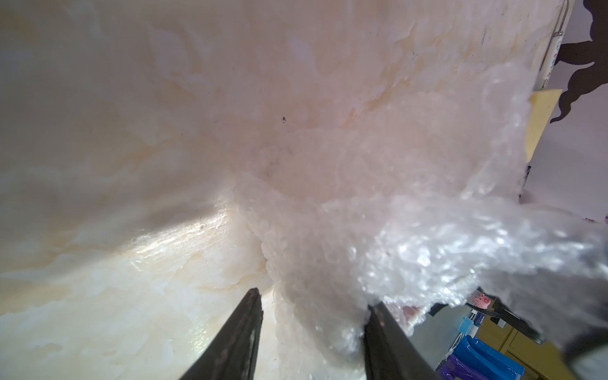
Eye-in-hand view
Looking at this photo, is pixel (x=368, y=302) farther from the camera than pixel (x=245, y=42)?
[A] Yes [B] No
[B] No
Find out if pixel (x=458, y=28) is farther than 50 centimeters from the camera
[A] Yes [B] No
[B] No
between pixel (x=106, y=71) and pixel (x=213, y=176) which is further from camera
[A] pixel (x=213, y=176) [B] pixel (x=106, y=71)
[A] pixel (x=213, y=176)
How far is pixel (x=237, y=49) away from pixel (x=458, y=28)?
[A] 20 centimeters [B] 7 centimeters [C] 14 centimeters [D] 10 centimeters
[A] 20 centimeters
